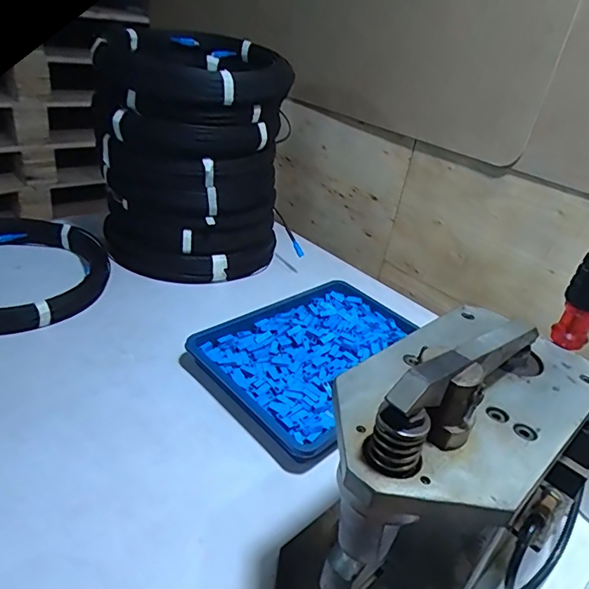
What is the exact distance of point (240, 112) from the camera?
0.698 m

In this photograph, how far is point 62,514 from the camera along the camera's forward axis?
45.4cm

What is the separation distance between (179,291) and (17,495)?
386 mm

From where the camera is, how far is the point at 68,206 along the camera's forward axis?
144.3 cm

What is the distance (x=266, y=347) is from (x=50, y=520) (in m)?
0.334

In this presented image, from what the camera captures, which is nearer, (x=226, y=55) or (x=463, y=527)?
(x=463, y=527)

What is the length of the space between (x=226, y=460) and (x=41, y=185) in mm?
1126

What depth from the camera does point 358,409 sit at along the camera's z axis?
0.320 metres

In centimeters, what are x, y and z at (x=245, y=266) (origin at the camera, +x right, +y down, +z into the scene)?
(-8.7, -5.0, 87.2)

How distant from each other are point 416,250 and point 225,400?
553mm

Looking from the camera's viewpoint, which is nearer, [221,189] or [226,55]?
[221,189]

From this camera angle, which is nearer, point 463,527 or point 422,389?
point 422,389

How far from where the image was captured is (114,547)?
44.2 centimetres

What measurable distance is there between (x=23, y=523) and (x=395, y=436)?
368 mm

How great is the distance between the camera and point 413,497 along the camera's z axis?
269mm

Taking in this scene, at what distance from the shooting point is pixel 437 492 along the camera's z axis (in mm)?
272

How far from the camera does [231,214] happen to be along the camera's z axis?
0.801 meters

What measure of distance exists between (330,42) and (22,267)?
69.9cm

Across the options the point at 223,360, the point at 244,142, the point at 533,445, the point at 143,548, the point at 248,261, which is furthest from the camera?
the point at 248,261

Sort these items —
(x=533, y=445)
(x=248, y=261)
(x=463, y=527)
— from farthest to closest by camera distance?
(x=248, y=261) → (x=463, y=527) → (x=533, y=445)

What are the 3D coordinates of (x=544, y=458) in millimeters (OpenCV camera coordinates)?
(155, 102, 304)

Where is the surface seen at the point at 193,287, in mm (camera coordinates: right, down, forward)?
(-167, -11, 808)

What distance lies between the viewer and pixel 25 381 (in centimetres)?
57.3
